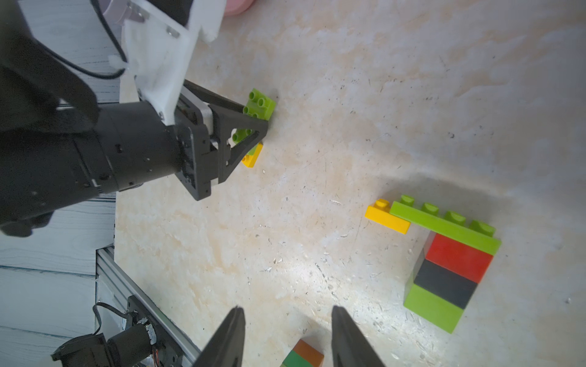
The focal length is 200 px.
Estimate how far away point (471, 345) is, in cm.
15.9
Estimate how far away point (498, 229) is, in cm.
14.8
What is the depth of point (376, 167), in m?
0.189
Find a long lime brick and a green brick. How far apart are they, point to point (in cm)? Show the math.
Long lime brick: pixel (475, 236), depth: about 13.3 cm
Green brick: pixel (430, 306), depth: about 14.7 cm
Gap in the image plane: about 5.3 cm
Depth gap = 14.7 - 13.3 = 1.4 cm
Distance = sqrt(gap in the image plane^2 + depth gap^2) = sqrt(5.3^2 + 1.4^2) = 5.5 cm
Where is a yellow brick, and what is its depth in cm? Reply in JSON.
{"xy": [377, 210], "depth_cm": 16.4}
